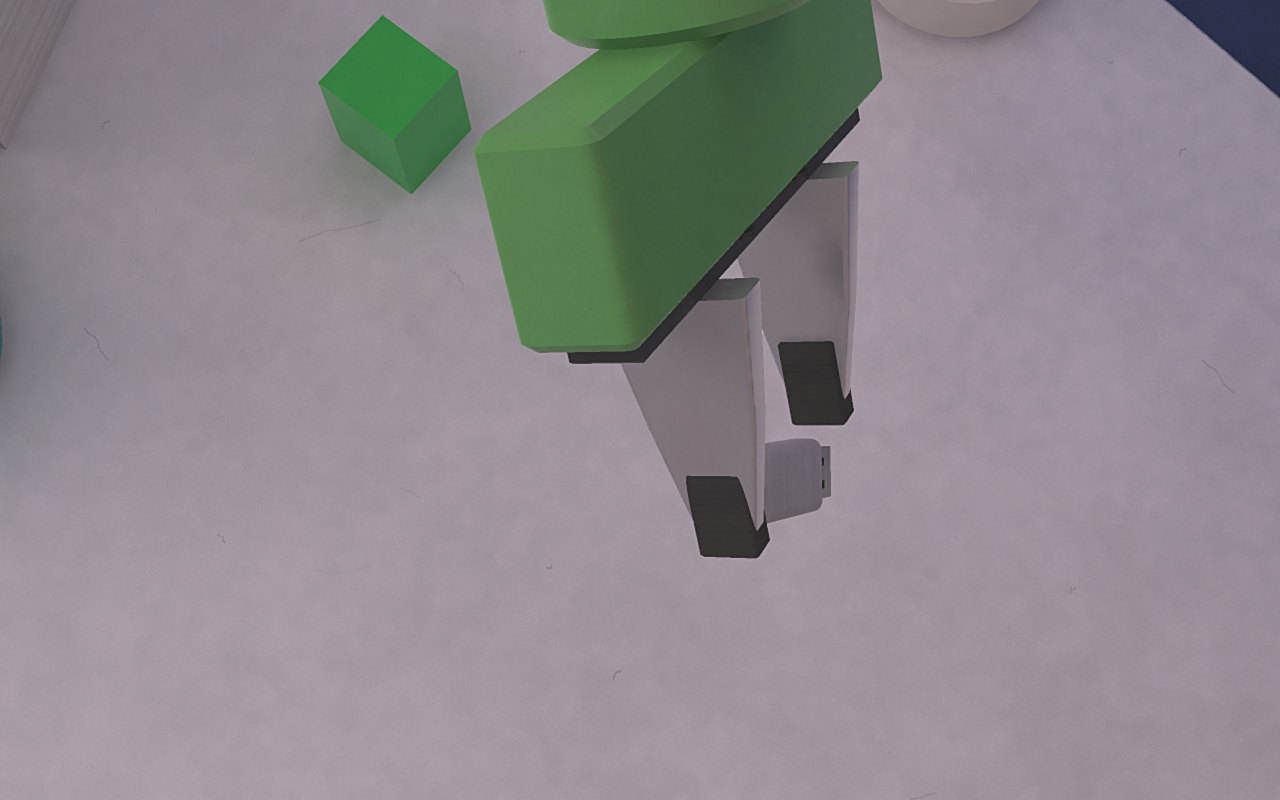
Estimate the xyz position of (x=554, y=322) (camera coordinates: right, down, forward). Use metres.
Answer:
(-0.015, -0.014, 0.325)

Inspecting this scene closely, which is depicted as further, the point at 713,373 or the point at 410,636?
the point at 410,636

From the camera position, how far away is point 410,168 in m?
0.730

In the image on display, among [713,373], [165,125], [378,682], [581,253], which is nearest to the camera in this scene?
[581,253]

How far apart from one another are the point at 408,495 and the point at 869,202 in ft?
0.711

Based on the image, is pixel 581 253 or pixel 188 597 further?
pixel 188 597

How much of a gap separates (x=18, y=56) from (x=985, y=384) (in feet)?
1.330

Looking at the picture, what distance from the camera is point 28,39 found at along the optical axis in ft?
2.451

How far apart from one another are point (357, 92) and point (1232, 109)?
351 millimetres

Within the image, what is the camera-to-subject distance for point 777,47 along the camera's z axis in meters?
0.380

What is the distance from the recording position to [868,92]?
0.432 metres

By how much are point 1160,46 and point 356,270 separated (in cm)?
34.0

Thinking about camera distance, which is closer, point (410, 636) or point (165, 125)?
point (410, 636)

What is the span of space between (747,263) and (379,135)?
0.317 metres

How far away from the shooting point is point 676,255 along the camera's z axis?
33.4 cm

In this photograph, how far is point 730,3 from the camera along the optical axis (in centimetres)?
34.4

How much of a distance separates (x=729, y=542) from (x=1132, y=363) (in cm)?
37.9

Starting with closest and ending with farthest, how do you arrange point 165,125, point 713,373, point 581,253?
point 581,253
point 713,373
point 165,125

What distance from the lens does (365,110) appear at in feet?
2.309

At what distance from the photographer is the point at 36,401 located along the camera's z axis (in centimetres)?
72.3

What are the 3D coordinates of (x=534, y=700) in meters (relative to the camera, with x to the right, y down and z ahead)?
(-0.039, 0.111, 0.683)

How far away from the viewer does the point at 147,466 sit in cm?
71.4

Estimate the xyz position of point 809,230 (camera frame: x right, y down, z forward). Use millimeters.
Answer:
(38, -38, 415)
